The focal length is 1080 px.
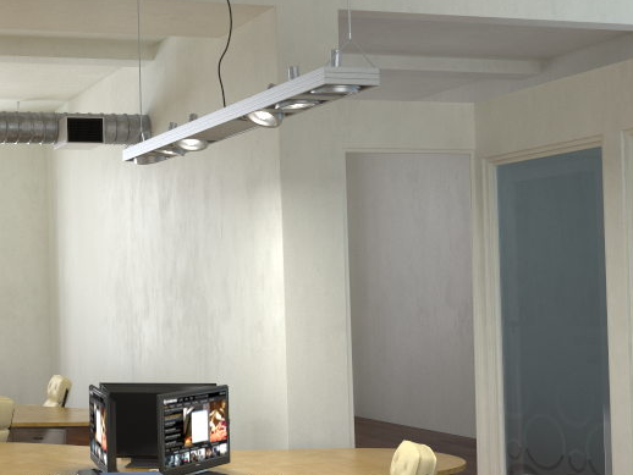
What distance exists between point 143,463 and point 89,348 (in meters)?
6.18

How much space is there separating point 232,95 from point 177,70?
4.30ft

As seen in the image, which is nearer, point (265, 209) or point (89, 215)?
point (265, 209)

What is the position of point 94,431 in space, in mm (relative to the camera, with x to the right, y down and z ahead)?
(-1399, 1256, 6868)

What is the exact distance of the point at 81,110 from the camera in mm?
13342

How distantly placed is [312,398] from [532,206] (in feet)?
7.43

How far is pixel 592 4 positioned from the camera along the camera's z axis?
33.7 feet

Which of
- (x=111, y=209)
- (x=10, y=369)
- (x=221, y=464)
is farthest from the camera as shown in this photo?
(x=10, y=369)

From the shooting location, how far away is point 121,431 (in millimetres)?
7159

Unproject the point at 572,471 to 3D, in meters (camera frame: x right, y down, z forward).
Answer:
(1.84, 1.76, 8.75)

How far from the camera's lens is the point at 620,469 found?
8.25m

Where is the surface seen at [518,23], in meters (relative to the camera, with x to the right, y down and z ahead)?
(1.66, -1.82, 10.09)

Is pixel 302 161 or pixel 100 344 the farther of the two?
pixel 100 344

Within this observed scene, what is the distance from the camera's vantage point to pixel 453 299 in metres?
14.8

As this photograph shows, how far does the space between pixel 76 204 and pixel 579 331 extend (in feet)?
22.8

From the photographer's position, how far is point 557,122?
8.79 m

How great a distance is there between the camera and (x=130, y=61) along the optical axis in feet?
36.4

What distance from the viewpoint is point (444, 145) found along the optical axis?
9.47 metres

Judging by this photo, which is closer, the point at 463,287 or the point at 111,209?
the point at 111,209

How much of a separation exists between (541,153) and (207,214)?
9.30 ft

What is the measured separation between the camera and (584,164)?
8.67m

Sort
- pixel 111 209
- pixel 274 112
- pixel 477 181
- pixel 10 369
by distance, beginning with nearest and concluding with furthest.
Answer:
pixel 274 112, pixel 477 181, pixel 111 209, pixel 10 369

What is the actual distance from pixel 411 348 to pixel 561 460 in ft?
22.2
